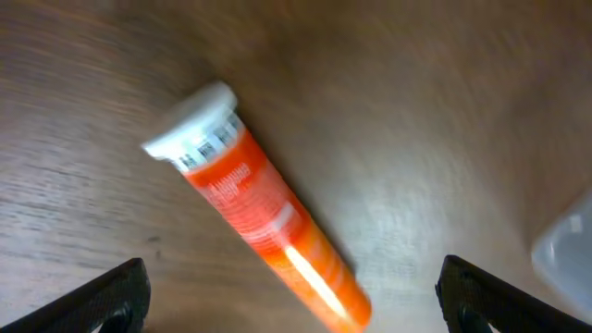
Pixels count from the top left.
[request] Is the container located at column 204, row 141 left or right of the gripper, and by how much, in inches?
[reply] Close to 1.1 in left.
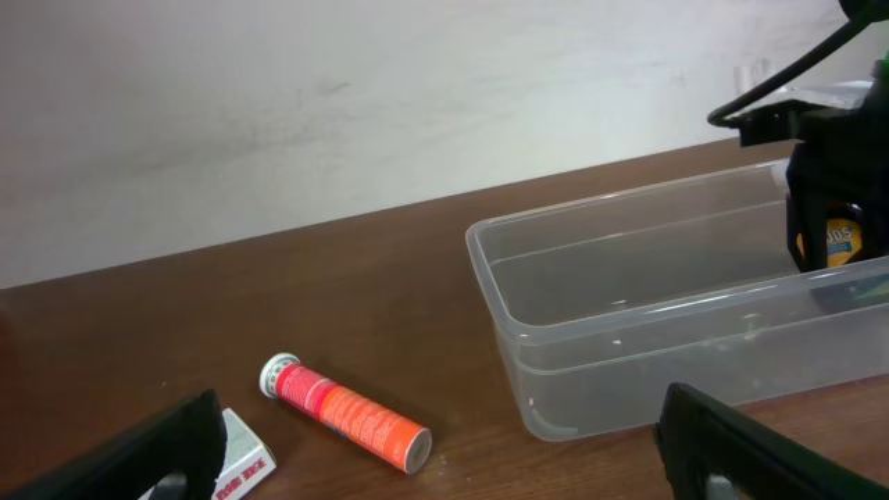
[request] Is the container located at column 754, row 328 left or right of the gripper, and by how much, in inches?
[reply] Close to 6.6 in right.
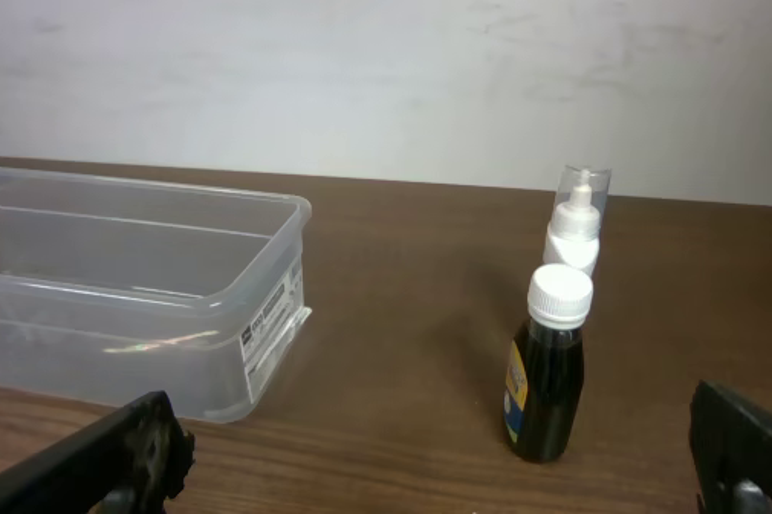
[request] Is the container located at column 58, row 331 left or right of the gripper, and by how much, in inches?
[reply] Close to 8.0 in left.
